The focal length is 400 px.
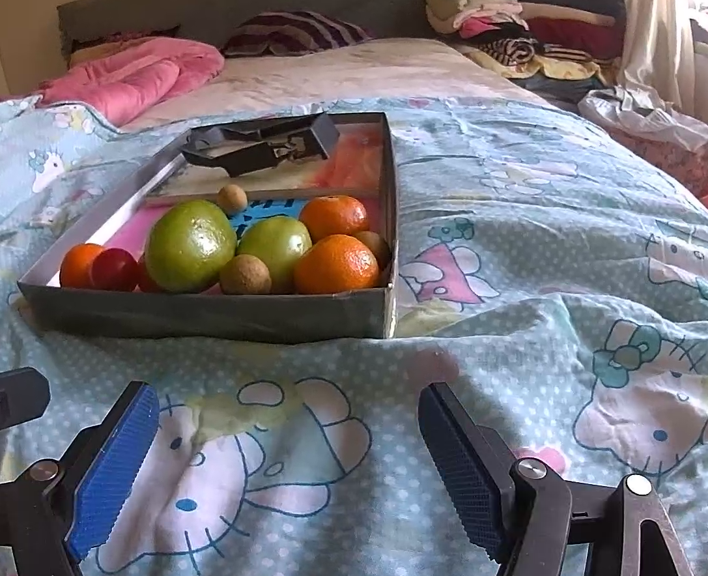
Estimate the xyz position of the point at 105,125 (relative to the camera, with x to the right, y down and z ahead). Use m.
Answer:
(-0.424, -0.287, 0.560)

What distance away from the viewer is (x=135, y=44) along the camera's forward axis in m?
1.547

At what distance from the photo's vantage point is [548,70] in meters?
1.319

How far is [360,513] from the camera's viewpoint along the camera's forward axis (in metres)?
0.125

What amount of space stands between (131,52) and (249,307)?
62.15 inches

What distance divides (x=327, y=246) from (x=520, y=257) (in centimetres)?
13.4

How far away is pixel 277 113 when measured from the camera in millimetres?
506

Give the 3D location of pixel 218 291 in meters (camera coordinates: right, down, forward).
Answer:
(-0.063, 0.002, 0.179)

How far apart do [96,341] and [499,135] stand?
1.457 feet

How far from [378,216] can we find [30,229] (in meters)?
0.341

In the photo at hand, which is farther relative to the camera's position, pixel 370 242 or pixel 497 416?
pixel 370 242

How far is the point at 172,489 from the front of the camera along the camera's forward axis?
0.438 feet

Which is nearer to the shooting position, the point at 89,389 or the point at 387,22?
the point at 89,389

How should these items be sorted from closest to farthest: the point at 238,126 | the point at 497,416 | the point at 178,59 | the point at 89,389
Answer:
the point at 497,416
the point at 89,389
the point at 238,126
the point at 178,59

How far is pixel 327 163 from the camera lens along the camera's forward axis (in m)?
0.335

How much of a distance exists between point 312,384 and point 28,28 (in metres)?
3.089

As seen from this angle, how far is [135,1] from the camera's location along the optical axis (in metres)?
1.565

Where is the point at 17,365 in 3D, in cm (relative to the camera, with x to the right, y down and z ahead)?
(-19.3, 4.7, 17.0)

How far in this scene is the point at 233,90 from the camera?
826 millimetres

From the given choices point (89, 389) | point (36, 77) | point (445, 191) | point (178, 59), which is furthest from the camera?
point (36, 77)

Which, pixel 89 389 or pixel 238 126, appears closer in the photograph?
pixel 89 389

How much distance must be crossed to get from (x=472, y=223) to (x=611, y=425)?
15.1 cm

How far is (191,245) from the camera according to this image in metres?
0.167
